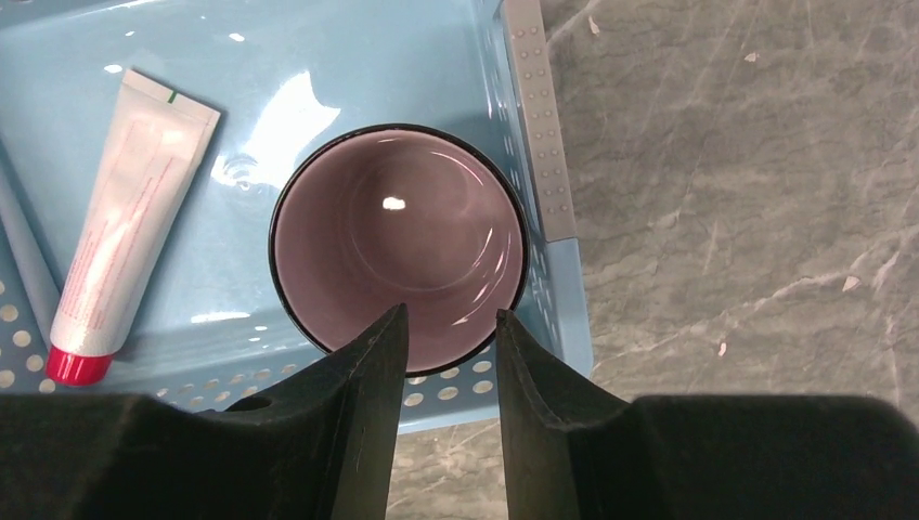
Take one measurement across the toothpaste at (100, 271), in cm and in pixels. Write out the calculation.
Physical size: about 16.0 cm
Edges: (57, 381), (173, 91)
Size in the image = sqrt((173 - 57)^2 + (381 - 91)^2) = 312 px
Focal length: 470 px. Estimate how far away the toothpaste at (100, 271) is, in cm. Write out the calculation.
Distance from the camera = focal length * physical size / size in the image = 470 * 16.0 / 312 = 24.1 cm
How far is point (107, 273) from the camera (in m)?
0.233
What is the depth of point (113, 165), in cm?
22.7
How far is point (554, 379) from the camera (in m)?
0.087
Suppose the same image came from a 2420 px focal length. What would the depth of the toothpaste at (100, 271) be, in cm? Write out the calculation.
Distance from the camera = focal length * physical size / size in the image = 2420 * 16.0 / 312 = 124.1 cm
